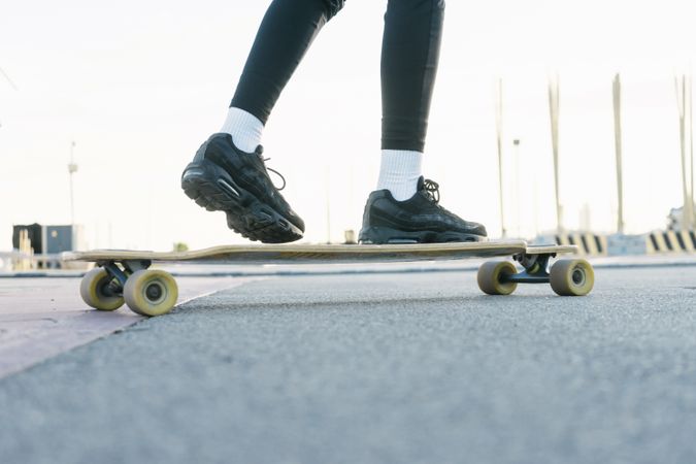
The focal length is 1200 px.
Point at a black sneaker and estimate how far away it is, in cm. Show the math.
Position in the image: (415, 219)
Edge pixels: (363, 214), (485, 228)
Apparent span = sqrt((485 - 363)^2 + (228 - 214)^2) = 123 px
True span ≈ 24.4 cm
Depth = focal length * true span / apparent span = 1200 * 24.4 / 123 = 238.0 cm
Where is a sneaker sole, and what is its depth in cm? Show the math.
Position in the image: (412, 236)
Edge pixels: (359, 236), (487, 238)
Apparent span = sqrt((487 - 359)^2 + (238 - 236)^2) = 128 px
True span ≈ 25.3 cm
Depth = focal length * true span / apparent span = 1200 * 25.3 / 128 = 237.2 cm
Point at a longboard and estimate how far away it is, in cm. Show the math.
Position in the image: (162, 286)
Edge pixels: (63, 257), (583, 261)
Apparent span = sqrt((583 - 63)^2 + (261 - 257)^2) = 520 px
True span ≈ 100.6 cm
Depth = focal length * true span / apparent span = 1200 * 100.6 / 520 = 232.2 cm
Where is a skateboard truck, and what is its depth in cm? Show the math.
Position in the image: (537, 272)
Edge pixels: (478, 273), (593, 272)
Apparent span = sqrt((593 - 478)^2 + (273 - 272)^2) = 115 px
True span ≈ 24.9 cm
Depth = focal length * true span / apparent span = 1200 * 24.9 / 115 = 259.8 cm
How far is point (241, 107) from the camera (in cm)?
228.6
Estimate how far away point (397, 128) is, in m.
2.39
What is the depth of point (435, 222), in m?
2.39
